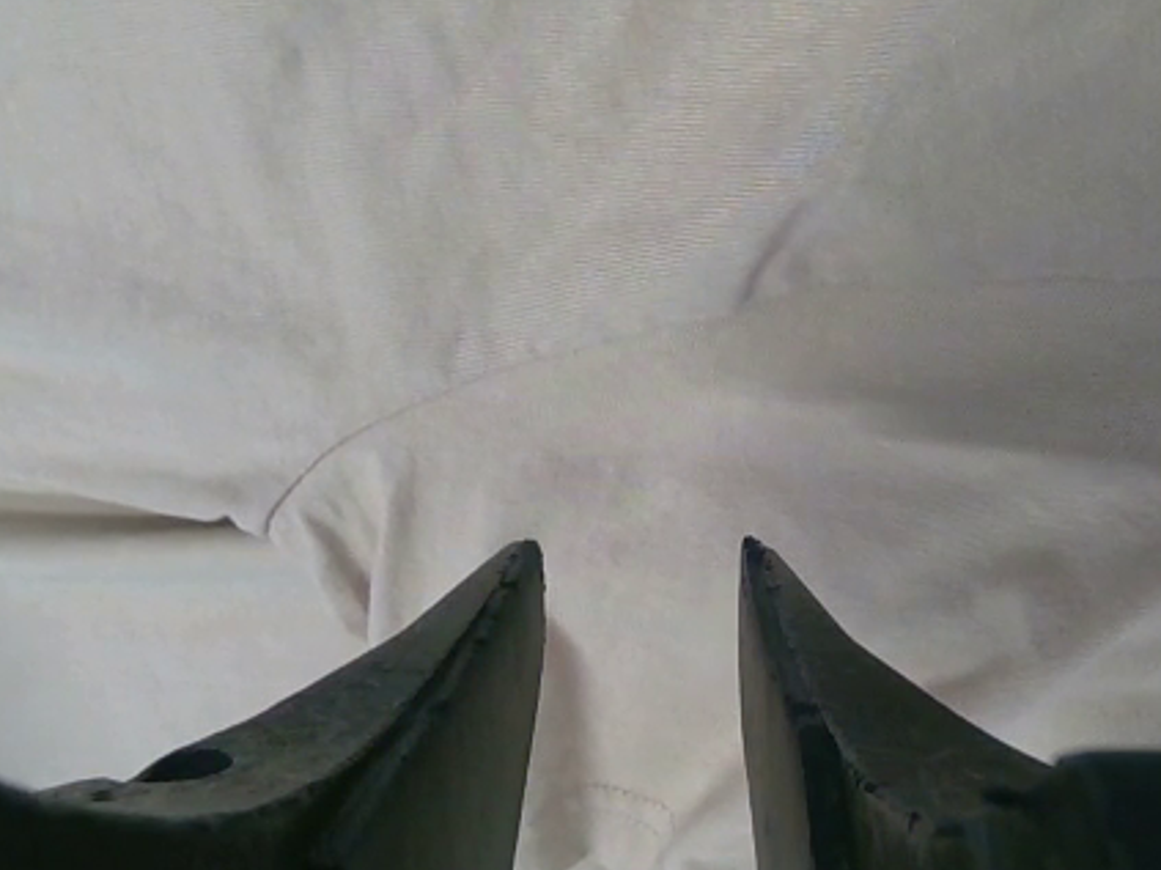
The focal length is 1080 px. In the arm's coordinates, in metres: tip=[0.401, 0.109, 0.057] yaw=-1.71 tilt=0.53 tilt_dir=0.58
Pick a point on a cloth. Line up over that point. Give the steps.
Cloth: at (978, 193)
Spot straight below the gripper: (734, 436)
Error right in the image ≈ 0.035 m
Error up in the image ≈ 0.044 m
Image right, in the arm's axes = (cos(yaw), sin(yaw)) = (cos(-1.71), sin(-1.71)) = (-0.139, -0.990)
Image up, in the arm's axes = (-sin(yaw), cos(yaw)) = (0.990, -0.139)
Move = error right × image right + error up × image up = 0.035 × (-0.139, -0.990) + 0.044 × (0.990, -0.139) = (0.039, -0.041) m
Goal = tip + move = (0.401, 0.109) + (0.039, -0.041) = (0.440, 0.068) m
Length of the move = √(0.039² + (-0.041)²) = 0.057 m
Lined up already (within 0.02 m)? 0.057 ≥ 0.02, so no
